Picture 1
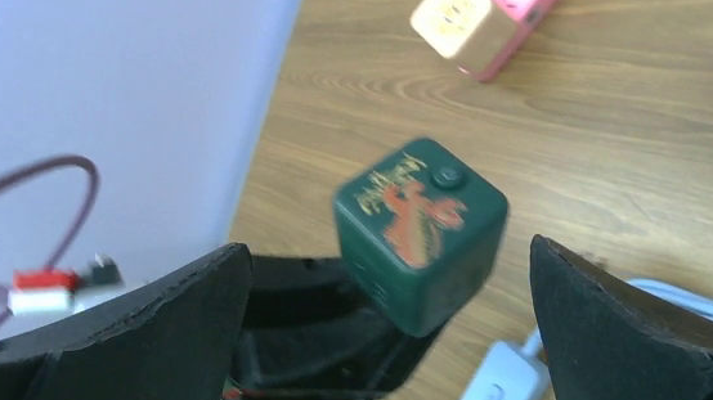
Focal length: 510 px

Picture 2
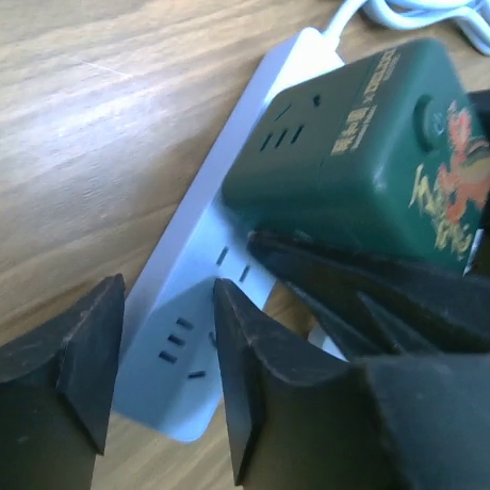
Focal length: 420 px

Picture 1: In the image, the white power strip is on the right.
